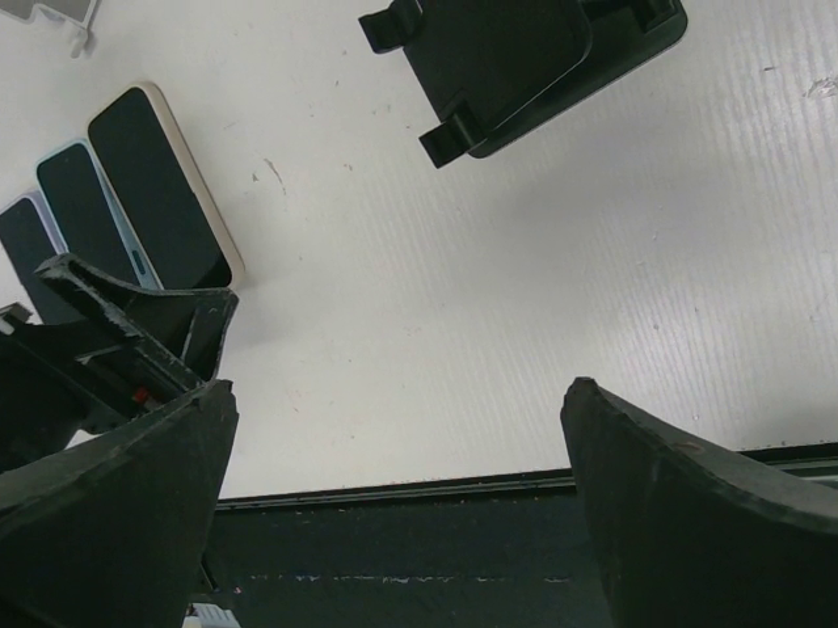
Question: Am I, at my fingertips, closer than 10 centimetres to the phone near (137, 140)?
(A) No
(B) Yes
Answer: A

